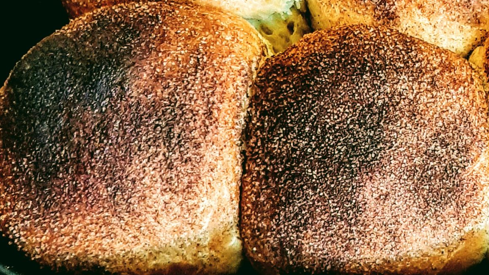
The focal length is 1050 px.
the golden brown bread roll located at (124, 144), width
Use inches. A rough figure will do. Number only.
3
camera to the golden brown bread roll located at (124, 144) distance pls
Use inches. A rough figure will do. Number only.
11
